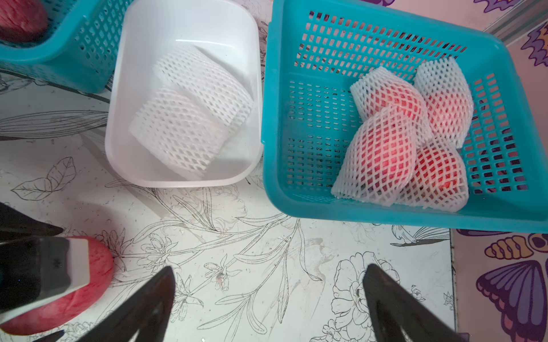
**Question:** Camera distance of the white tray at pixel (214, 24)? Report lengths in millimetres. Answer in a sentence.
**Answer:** It's roughly 295 millimeters from the lens.

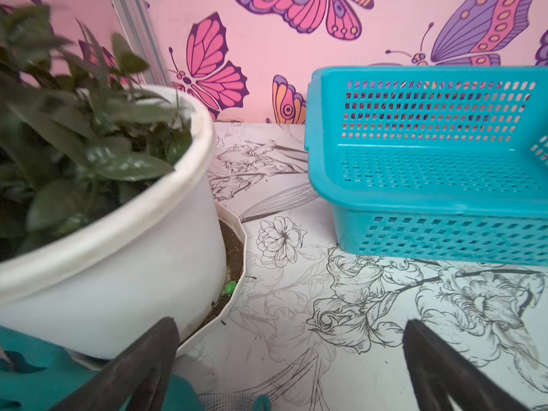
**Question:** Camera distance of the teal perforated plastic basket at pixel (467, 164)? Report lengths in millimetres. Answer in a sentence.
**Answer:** It's roughly 333 millimeters from the lens.

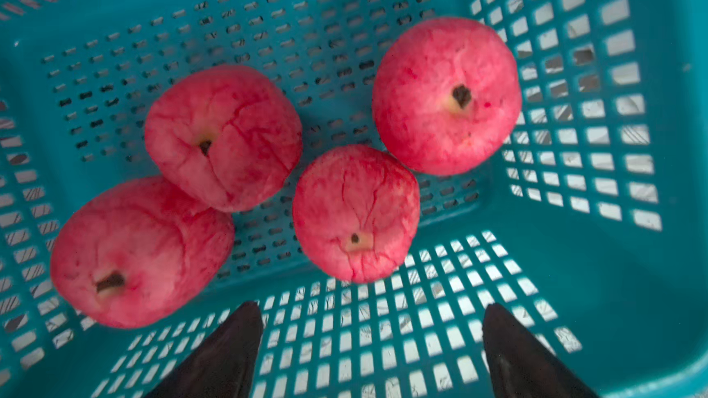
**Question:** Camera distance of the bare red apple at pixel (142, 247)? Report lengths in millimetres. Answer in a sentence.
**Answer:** It's roughly 125 millimeters from the lens.

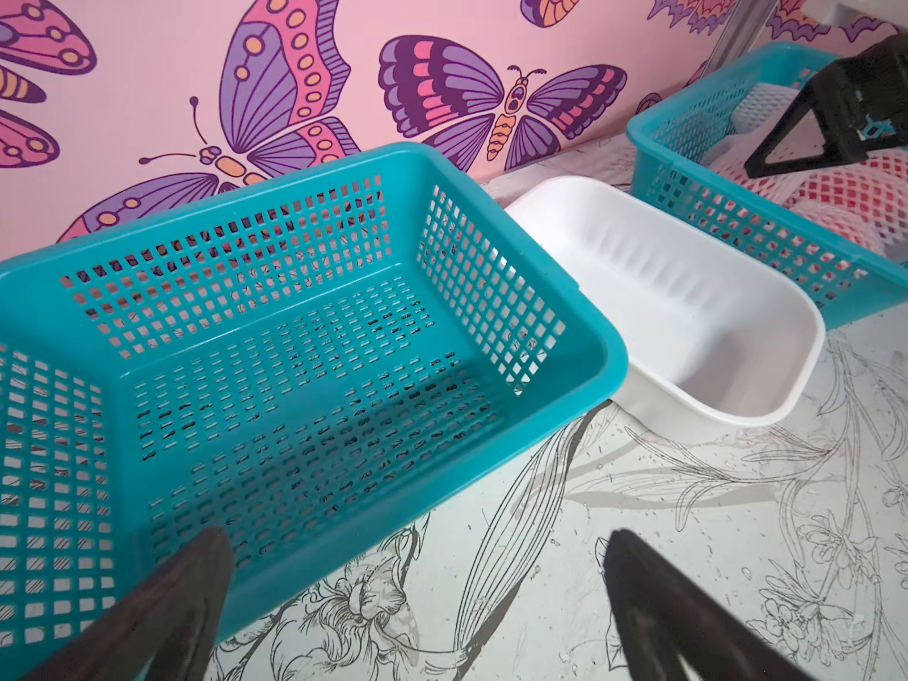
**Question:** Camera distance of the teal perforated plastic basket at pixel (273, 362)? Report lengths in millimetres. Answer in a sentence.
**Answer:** It's roughly 330 millimeters from the lens.

